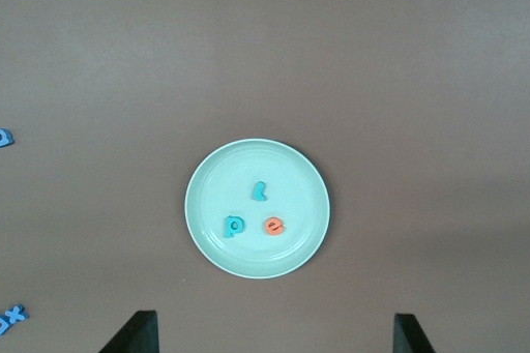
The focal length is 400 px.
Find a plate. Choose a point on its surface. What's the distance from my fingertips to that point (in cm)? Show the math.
Where the fingertips would meet: pixel (279, 322), depth ≈ 16.4 cm
Plate: pixel (256, 205), depth ≈ 56.9 cm
Ahead = object depth - fingertip depth = 56.9 - 16.4 = 40.5 cm
Right of the fingertips ≈ -6.0 cm
Down from the fingertips ≈ -1.9 cm
Straight-line distance = √(ahead² + right² + down²) = √(40.5² + (-6.0)² + (-1.9)²) = 41.0 cm
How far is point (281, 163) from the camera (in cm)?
55.5
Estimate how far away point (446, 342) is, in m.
0.607
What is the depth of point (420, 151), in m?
0.556
